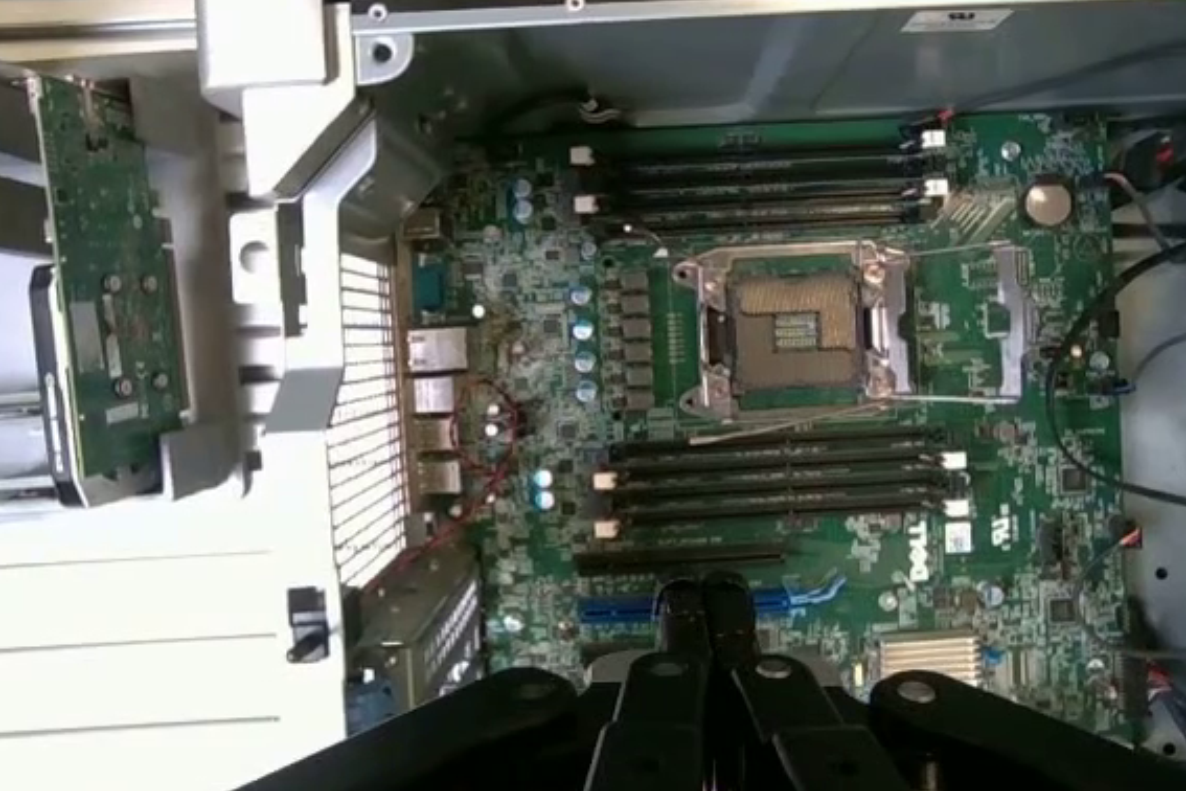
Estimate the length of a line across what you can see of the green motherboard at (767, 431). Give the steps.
Real size ≈ 25.6 cm
Endpoints: (462, 441), (1046, 423)
Apparent size = √((1046 - 462)² + (441 - 423)²) = 584 px
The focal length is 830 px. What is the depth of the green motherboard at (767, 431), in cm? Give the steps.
Distance from the camera = focal length × real size / apparent size = 830 × 25.6 / 584 = 36.4 cm
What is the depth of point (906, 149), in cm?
35.3
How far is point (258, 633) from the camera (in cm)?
37.8
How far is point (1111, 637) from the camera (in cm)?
36.3
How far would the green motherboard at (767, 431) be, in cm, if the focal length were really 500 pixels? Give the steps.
Distance from the camera = focal length × real size / apparent size = 500 × 25.6 / 584 = 21.9 cm
